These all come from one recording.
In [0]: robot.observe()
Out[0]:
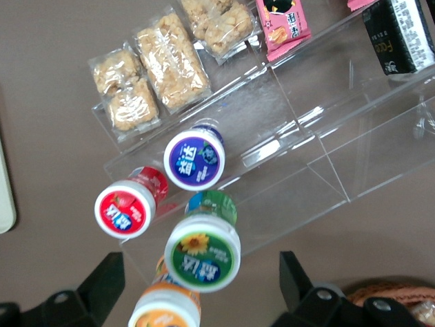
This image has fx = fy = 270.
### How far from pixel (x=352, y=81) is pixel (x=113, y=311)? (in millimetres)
Approximately 552 millimeters

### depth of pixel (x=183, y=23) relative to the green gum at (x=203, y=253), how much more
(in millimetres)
Approximately 179 millimeters

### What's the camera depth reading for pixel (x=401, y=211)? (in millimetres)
Approximately 408 millimeters

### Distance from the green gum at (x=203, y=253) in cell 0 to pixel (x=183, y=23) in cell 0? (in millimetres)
Approximately 316 millimeters

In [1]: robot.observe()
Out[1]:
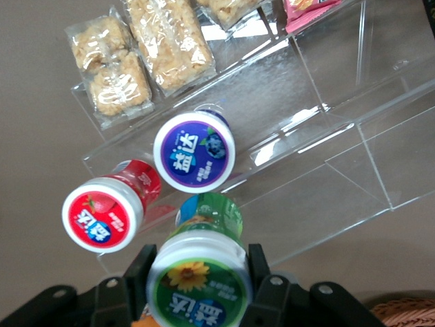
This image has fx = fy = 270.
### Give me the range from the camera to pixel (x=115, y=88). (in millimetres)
Approximately 284 millimeters

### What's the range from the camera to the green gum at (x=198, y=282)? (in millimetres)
Approximately 125 millimeters

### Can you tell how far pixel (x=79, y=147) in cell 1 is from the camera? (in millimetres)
Approximately 358 millimeters

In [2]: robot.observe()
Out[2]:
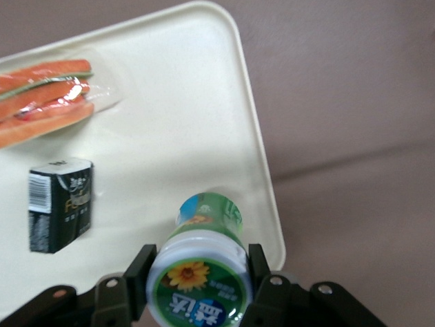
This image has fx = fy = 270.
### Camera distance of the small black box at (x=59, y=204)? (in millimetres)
Approximately 226 millimeters

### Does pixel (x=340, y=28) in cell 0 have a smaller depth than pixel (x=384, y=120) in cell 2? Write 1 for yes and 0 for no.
0

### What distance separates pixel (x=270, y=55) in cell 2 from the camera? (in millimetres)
Approximately 236 millimeters

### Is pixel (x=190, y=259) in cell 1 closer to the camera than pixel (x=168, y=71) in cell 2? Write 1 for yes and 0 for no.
1

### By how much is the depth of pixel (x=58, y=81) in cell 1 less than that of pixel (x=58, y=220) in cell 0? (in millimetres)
109 millimeters

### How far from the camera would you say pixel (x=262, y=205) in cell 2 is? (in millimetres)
Approximately 259 millimeters

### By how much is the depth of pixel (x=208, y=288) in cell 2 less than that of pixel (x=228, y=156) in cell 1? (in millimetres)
47 millimeters

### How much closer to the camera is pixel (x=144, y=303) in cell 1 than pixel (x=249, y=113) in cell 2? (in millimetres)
110 millimeters

